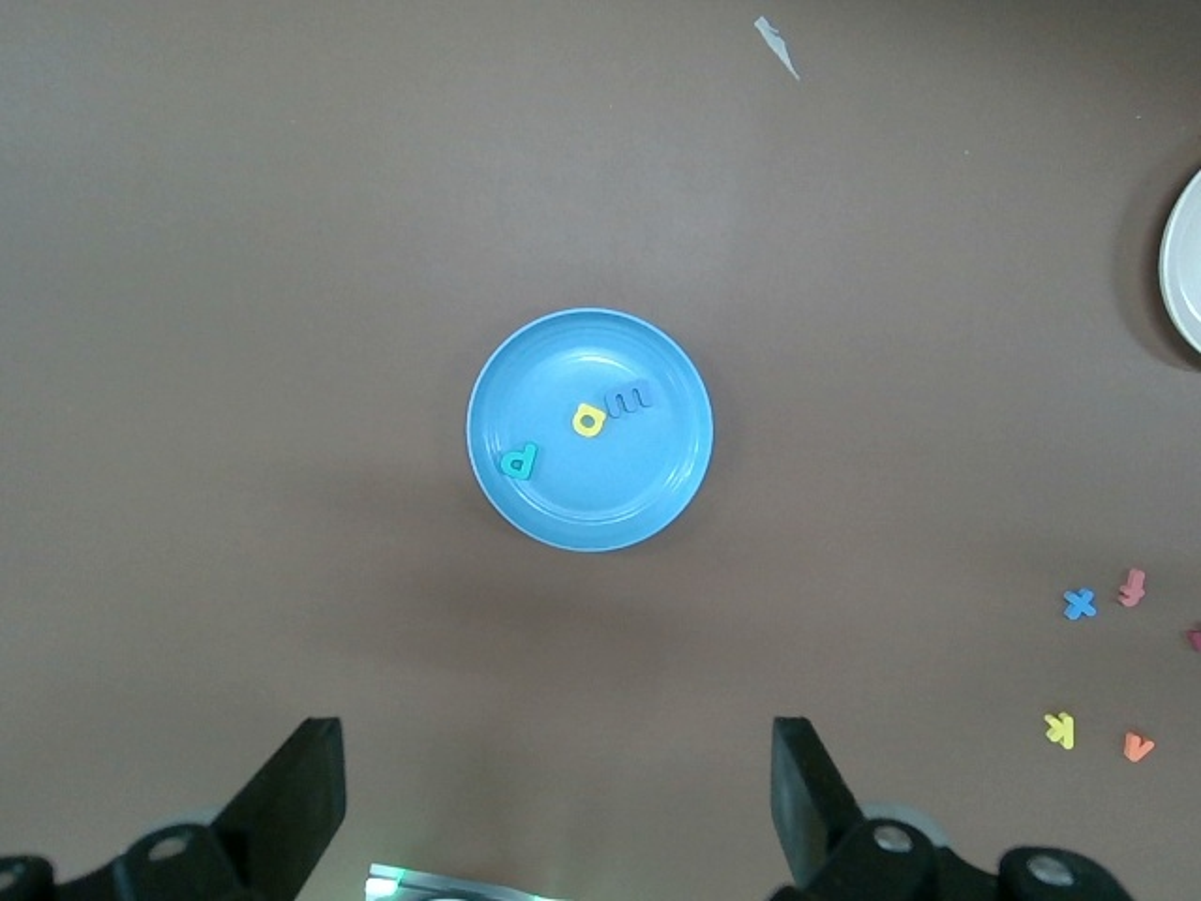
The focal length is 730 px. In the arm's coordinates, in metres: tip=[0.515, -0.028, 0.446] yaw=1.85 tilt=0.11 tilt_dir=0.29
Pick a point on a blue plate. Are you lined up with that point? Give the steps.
Blue plate: at (593, 477)
Where the gripper would land: (593, 427)
Offset right in the picture ≈ 0.000 m
Offset up in the picture ≈ -0.043 m
Picture right, in the arm's axes = (cos(yaw), sin(yaw)) = (cos(1.85), sin(1.85)) = (-0.276, 0.961)
Picture up, in the arm's axes = (-sin(yaw), cos(yaw)) = (-0.961, -0.276)
Move = offset right * picture right + offset up * picture up = 0.000 * (-0.276, 0.961) + (-0.043) * (-0.961, -0.276) = (0.041, 0.012) m
Goal = tip + move = (0.515, -0.028) + (0.041, 0.012) = (0.556, -0.016) m
Length of the move = sqrt(0.041^2 + 0.012^2) = 0.043 m
Lined up (within 0.02 m)? 0.043 >= 0.02, so no
